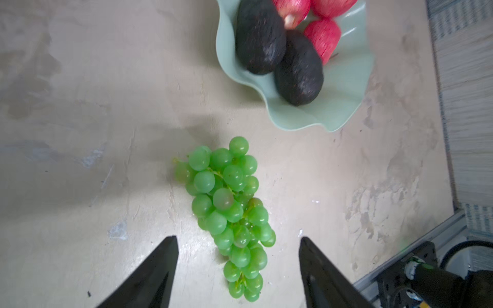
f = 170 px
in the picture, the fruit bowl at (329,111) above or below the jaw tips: Above.
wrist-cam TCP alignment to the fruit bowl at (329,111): 12.1 centimetres to the right, then 2.9 centimetres up.
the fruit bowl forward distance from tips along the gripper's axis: 15.7 centimetres.
